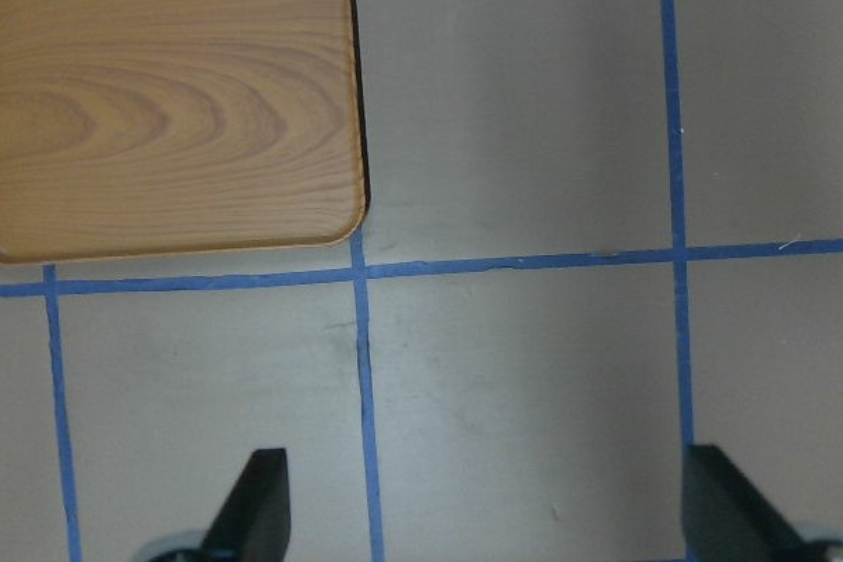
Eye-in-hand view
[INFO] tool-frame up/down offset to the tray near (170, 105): 11.7 centimeters up.
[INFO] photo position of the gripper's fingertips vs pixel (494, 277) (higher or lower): Lower.
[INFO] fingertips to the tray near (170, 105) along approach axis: 34.7 centimeters.
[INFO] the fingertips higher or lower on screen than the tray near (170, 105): Lower.
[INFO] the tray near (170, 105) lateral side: Left.
